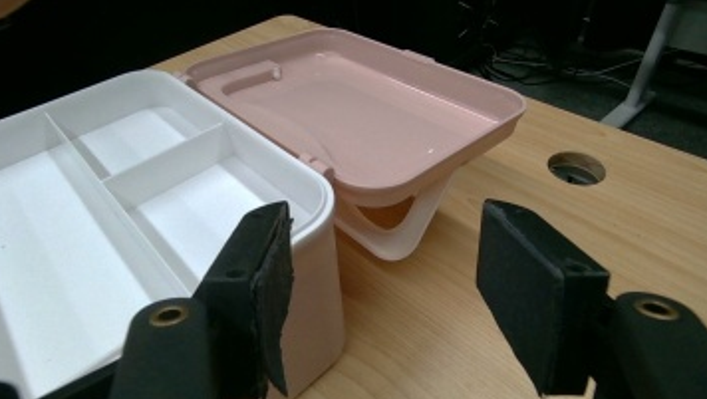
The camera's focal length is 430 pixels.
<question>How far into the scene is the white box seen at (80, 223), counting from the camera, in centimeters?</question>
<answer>Roughly 23 centimeters.</answer>
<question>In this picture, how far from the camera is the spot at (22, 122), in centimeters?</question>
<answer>About 27 centimeters.</answer>
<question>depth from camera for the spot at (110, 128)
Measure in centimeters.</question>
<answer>It's about 30 centimeters away.</answer>
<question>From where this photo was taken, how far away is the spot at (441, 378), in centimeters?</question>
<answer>26 centimeters, roughly.</answer>
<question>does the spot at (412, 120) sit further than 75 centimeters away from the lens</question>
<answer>nope</answer>
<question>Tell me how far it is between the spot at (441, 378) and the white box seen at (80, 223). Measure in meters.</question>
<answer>Looks like 0.23 meters.</answer>
